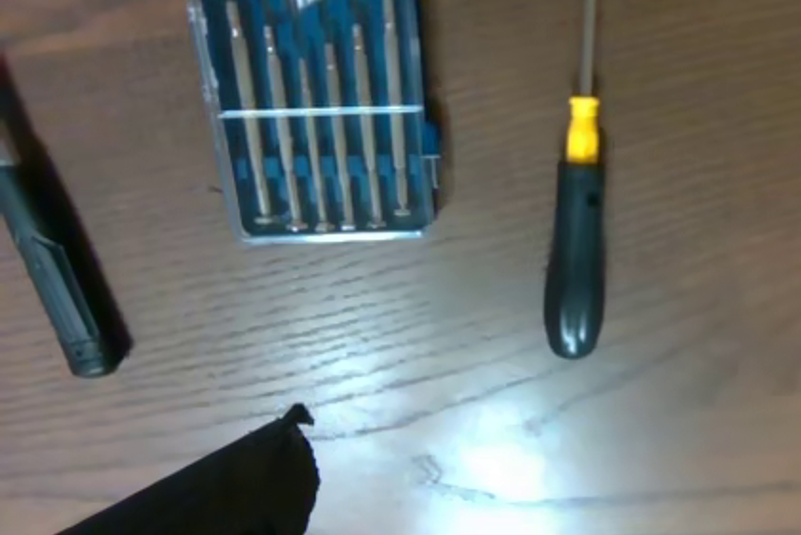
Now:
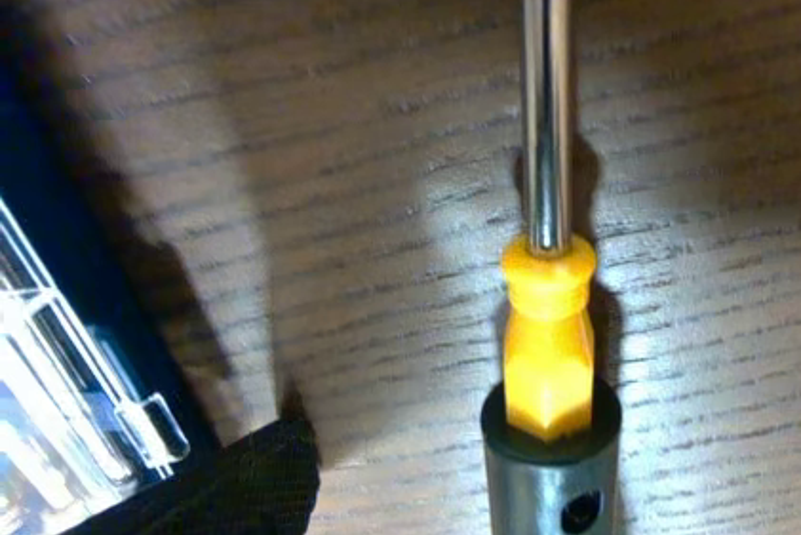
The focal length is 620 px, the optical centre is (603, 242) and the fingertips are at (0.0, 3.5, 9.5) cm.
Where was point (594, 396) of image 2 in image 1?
[599, 148]
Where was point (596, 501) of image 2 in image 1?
[598, 195]
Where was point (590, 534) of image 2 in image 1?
[596, 209]
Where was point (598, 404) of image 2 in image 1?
[600, 152]
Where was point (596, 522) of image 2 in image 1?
[598, 204]
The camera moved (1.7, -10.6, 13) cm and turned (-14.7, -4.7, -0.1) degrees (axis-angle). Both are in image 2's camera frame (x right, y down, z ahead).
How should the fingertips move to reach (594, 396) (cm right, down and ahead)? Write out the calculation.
Same point in image 1: (599, 148)
Lens distortion: small
With the camera's turn undone = (599, 148) rotated by (14.7, 4.7, 0.1) degrees = (652, -26)
Shift in y = -26 - 396 = -422 px
Pixels from centre = -26 - 242 = -268 px
Depth = (focal length × move down - pixels from centre × move ahead) / shift = (620 × (-10.6) - (-268) × 13) / (-422) = (-6572 - (-3484)) / (-422) = -3088 / (-422) = 7.3 cm
Right of the camera = (x - centre x) × depth / focal length = (594 - 603) × 7.3 / 620 = -0.1 cm
Down from the camera = (y - centre y) × depth / focal length = (396 - 242) × 7.3 / 620 = 1.8 cm
Offset = (right, down, depth) - fingertips = (-0.1, 1.8, 7.3) - (0.0, 3.5, 9.5) = (-0.1, -1.7, -2.2) cm
Between the fingers? no
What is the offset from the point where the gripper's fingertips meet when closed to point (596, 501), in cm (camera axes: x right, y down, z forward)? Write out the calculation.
Same point in image 1: (598, 195)
Lens distortion: small
With the camera's turn undone = (598, 195) rotated by (14.7, 4.7, 0.1) degrees = (651, 28)
Shift in y = 28 - 501 = -473 px
Pixels from centre = 28 - 242 = -214 px
Depth = (focal length × move down - pixels from centre × move ahead) / shift = (620 × (-10.6) - (-214) × 13) / (-473) = (-6572 - (-2782)) / (-473) = -3790 / (-473) = 8.0 cm
Right of the camera = (x - centre x) × depth / focal length = (596 - 603) × 8.0 / 620 = -0.1 cm
Down from the camera = (y - centre y) × depth / focal length = (501 - 242) × 8.0 / 620 = 3.3 cm
Offset = (right, down, depth) - fingertips = (-0.1, 3.3, 8.0) - (0.0, 3.5, 9.5) = (-0.1, -0.2, -1.5) cm
Between the fingers? yes
